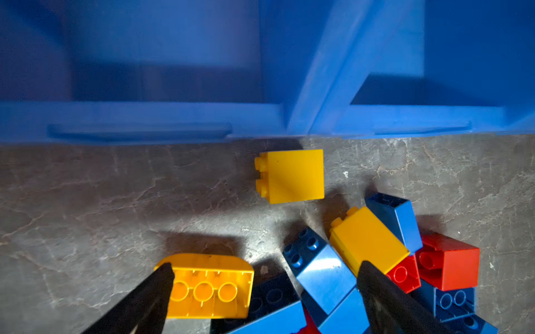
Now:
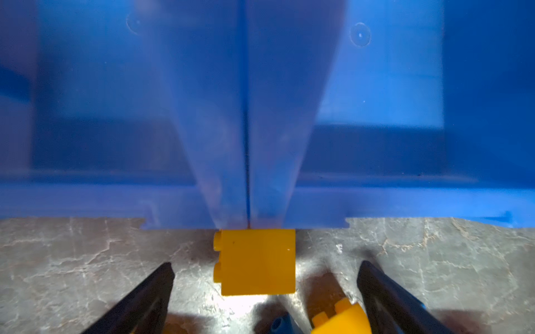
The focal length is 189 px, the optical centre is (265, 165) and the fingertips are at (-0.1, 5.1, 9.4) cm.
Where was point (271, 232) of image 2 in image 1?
[307, 152]
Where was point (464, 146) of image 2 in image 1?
[438, 87]
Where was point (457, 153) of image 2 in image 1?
[432, 94]
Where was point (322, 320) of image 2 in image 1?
[338, 222]
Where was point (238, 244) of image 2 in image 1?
[281, 162]
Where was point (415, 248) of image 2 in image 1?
[399, 172]
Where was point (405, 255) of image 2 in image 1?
[392, 177]
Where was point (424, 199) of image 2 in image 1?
[419, 114]
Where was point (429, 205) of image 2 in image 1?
[420, 120]
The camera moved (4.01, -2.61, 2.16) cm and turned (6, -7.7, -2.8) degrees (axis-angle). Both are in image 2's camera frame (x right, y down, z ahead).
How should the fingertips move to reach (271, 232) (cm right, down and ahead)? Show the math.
Same point in image 1: (307, 152)
Lens distortion: small
Corrected for the turn = (307, 152) rotated by (-6, 7.7, 2.8) degrees = (335, 175)
Parallax in x = 335 - 271 = 64 px
Pixels from centre = 335 - 265 = 70 px
Depth = (focal length * move right - pixels from centre * move ahead) / parallax = (189 * 4.01 - 70 * 2.16) / 64 = (757.89 - 151.2) / 64 = 606.69 / 64 = 9.5 cm
Right of the camera ~ 0.3 cm
Down from the camera ~ 3.2 cm
Offset = (right, down, depth) - fingertips = (0.3, 3.2, 9.5) - (-0.1, 5.1, 9.4) = (0.4, -1.9, 0.1) cm
Between the fingers? maybe
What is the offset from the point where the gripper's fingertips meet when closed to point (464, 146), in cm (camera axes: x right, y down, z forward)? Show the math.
Same point in image 1: (438, 87)
Lens distortion: small, but non-square pixels can throw off triangulation
Depth by eye ~ 12.4 cm
Right of the camera ~ 13.2 cm
Down from the camera ~ -1.2 cm
Offset = (right, down, depth) - fingertips = (13.2, -1.2, 12.4) - (-0.1, 5.1, 9.4) = (13.3, -6.3, 3.0) cm
Between the fingers? no
